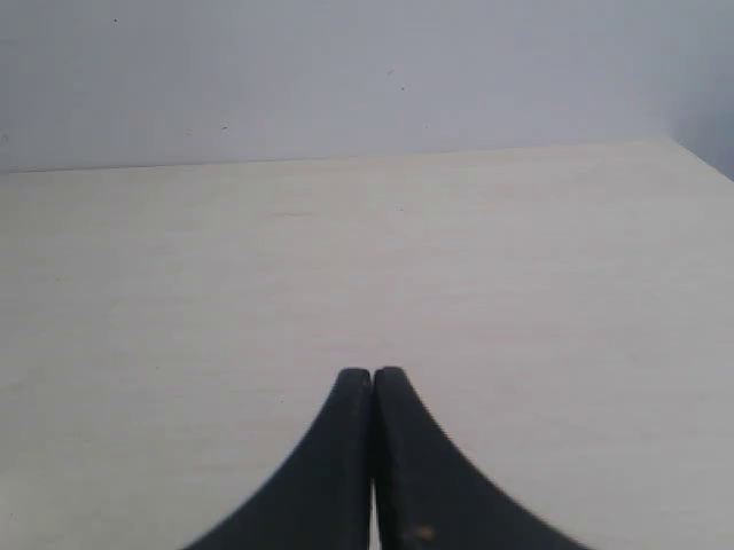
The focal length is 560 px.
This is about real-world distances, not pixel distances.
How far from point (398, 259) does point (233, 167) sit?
0.276 meters

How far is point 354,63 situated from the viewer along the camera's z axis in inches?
24.85

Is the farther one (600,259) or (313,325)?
(600,259)

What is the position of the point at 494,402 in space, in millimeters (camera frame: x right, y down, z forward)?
(81, 95, 356)

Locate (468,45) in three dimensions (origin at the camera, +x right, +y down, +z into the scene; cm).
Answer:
(11.3, -22.8, 62.5)

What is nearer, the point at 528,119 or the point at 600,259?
the point at 600,259

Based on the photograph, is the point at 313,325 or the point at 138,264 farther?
the point at 138,264

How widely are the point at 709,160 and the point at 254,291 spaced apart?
609mm

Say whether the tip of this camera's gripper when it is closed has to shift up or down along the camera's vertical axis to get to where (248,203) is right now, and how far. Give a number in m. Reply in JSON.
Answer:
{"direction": "up", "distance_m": 0.085}

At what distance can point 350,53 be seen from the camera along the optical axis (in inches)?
24.58

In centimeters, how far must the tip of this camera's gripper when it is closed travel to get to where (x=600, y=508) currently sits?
23.6

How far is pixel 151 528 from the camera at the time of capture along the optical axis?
0.954 ft

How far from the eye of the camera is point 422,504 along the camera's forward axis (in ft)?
0.227

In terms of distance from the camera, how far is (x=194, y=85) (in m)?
0.642

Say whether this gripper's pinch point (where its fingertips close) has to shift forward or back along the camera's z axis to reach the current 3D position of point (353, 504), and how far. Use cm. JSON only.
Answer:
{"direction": "back", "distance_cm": 5.0}

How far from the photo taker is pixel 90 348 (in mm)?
404

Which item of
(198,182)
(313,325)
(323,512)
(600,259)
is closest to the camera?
(323,512)

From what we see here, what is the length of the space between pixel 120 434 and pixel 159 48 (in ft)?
1.436

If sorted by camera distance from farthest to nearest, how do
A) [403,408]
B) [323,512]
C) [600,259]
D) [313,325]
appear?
[600,259]
[313,325]
[403,408]
[323,512]

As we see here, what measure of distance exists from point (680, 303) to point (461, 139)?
0.330 metres

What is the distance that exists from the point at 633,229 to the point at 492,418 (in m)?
0.284

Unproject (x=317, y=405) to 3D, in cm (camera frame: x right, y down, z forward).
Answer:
(-3.1, 9.6, 35.7)

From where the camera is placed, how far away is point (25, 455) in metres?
0.329

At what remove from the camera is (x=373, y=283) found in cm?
46.5

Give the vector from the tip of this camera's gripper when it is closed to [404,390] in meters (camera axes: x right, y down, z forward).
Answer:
(0.005, -0.009, -0.018)

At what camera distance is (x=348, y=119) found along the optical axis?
668 millimetres

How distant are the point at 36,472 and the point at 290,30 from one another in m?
0.476
